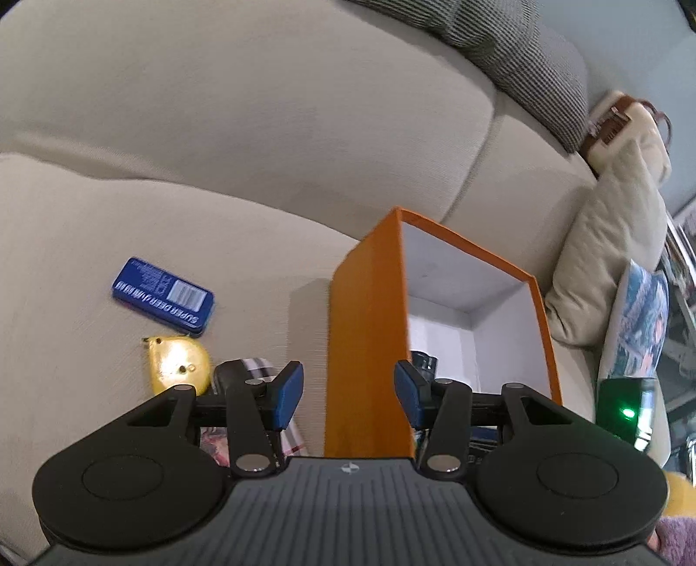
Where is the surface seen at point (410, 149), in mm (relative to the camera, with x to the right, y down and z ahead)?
(69, -172, 380)

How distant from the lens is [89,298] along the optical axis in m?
0.205

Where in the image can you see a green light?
(627, 412)

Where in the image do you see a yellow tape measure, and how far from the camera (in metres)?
(175, 363), 0.207 metres

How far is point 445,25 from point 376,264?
0.307 meters

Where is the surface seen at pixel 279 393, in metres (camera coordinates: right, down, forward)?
(-0.024, 0.034, 0.098)

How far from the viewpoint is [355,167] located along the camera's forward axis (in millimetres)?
377

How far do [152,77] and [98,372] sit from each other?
28.7 cm

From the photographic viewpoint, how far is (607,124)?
1.596ft

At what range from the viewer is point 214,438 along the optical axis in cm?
19.0

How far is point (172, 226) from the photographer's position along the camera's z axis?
285mm

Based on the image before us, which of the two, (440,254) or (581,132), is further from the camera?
(581,132)

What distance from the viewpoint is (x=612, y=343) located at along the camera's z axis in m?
0.494

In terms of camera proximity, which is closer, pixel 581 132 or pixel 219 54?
pixel 219 54

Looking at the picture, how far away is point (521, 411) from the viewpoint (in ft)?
0.250

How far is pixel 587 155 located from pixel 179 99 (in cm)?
74.8

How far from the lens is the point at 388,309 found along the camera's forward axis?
0.755 ft

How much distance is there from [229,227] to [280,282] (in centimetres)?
8.2

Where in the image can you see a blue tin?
[162, 296]

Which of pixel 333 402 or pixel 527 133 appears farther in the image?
pixel 527 133
